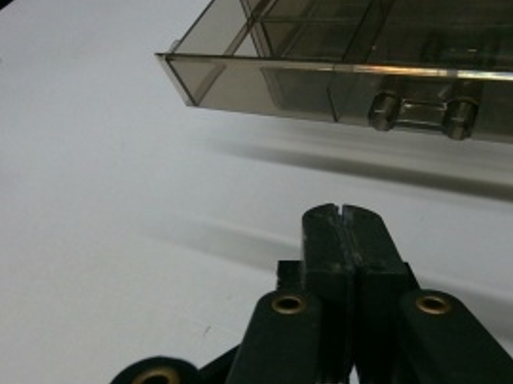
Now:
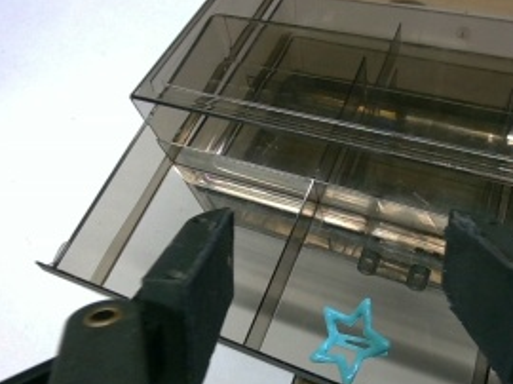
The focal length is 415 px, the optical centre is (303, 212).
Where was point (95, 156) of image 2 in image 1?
hidden
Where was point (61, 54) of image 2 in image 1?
[144, 25]
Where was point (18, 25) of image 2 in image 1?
[108, 13]
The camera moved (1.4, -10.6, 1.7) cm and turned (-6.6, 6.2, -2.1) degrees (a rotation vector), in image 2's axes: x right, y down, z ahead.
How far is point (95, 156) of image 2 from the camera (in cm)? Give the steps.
In image 1: hidden, so can't triangulate
Estimated depth ≈ 29.6 cm
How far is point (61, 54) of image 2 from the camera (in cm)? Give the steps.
In image 1: (144, 25)
Lens distortion: small
Without the rotation = (144, 25) rotated by (6.6, -6.2, 2.1) degrees = (86, -55)
Disparity in y = -55 - 54 = -109 px
Pixels from centre = -55 - 212 = -267 px
Depth = (focal length · move down - pixels from centre · move ahead) / disparity = (415 · (-10.6) - (-267) · 1.7) / (-109) = (-4399 - (-453.9)) / (-109) = -3945.1 / (-109) = 36.2 cm
